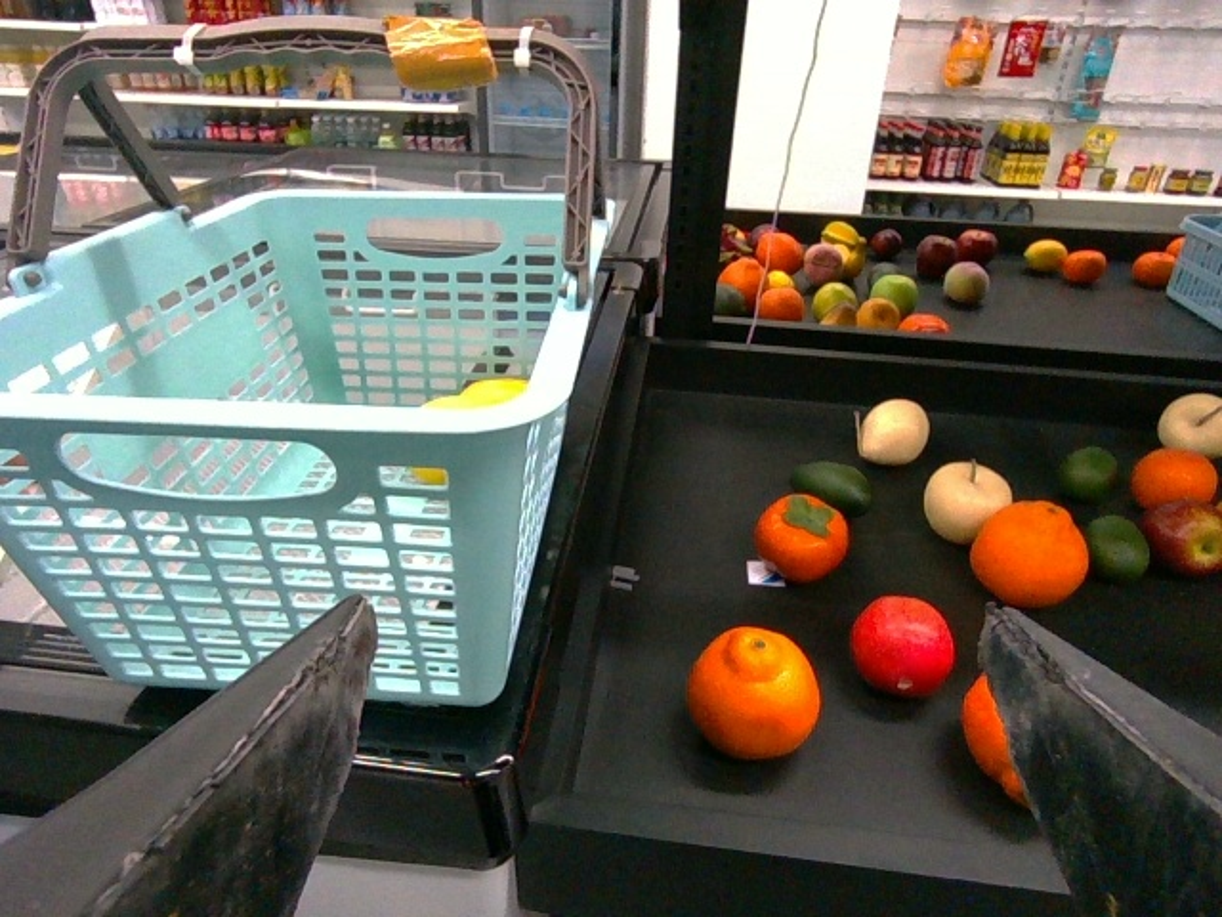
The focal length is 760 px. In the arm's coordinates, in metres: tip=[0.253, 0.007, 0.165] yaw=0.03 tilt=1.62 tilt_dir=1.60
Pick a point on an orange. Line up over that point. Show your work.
Orange: pixel (755, 694)
Going straight down, the gripper lands: below the image
Gap right in the image ~ 0.102 m
Gap up in the image ~ 0.308 m
Image right, in the arm's axes = (cos(yaw), sin(yaw)) = (cos(0.03), sin(0.03)) = (1.000, 0.030)
Image up, in the arm's axes = (-sin(yaw), cos(yaw)) = (-0.030, 1.000)
Move = gap right * image right + gap up * image up = 0.102 * (1.000, 0.030) + 0.308 * (-0.030, 1.000) = (0.093, 0.311) m
New position = tip + move = (0.253, 0.007) + (0.093, 0.311) = (0.346, 0.318) m
Distance to move = sqrt(0.093**2 + 0.311**2) = 0.325 m
Lined up before the move (within 0.02 m)? 0.325 >= 0.02, so no
